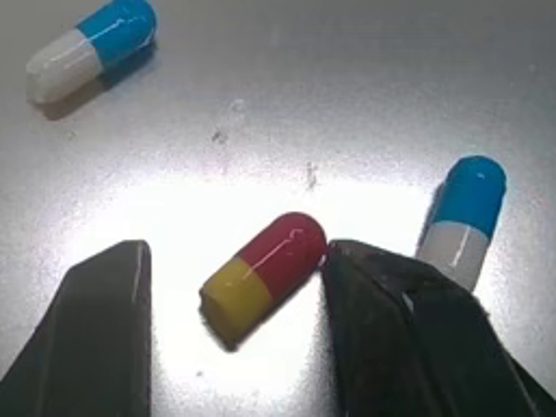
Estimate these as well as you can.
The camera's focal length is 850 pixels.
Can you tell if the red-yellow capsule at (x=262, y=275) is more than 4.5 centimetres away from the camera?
yes
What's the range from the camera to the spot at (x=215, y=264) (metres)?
0.106 metres
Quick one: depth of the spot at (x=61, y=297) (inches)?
3.2 inches
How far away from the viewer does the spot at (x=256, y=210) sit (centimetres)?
10.9 centimetres
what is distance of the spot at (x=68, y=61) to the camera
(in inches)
4.3 inches
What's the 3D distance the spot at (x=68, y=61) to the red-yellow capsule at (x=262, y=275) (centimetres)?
3.8 centimetres
